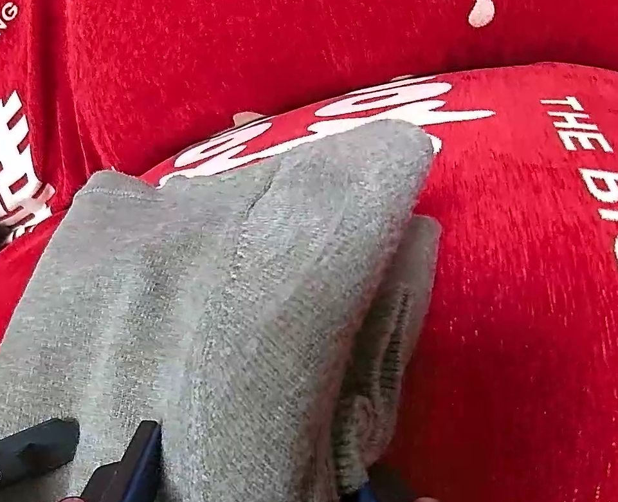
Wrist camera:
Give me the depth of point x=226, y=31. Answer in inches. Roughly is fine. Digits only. 15
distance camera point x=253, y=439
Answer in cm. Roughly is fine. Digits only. 8
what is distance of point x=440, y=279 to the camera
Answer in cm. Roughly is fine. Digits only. 16
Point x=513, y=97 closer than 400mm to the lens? Yes
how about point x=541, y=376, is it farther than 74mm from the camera Yes
